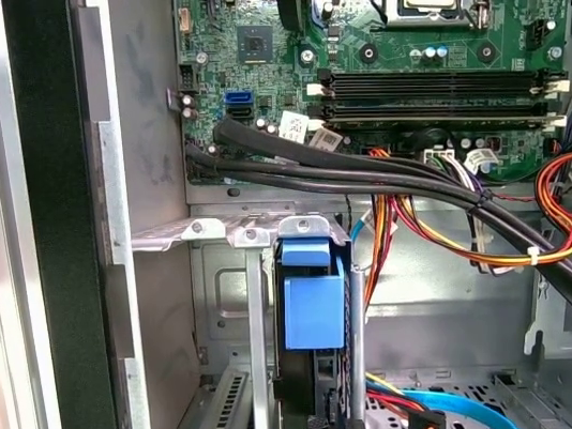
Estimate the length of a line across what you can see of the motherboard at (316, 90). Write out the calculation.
True size ≈ 23.5 cm
Edges: (180, 90), (563, 90)
Size in the image = 563 - 180 = 383 px
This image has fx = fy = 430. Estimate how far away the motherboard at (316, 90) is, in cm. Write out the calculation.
Distance = focal length * true size / size in the image = 430 * 23.5 / 383 = 26.4 cm
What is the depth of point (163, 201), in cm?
24.3
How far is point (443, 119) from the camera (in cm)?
24.2
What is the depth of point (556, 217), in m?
0.241
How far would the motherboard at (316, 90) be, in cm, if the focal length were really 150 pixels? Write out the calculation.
Distance = focal length * true size / size in the image = 150 * 23.5 / 383 = 9.2 cm
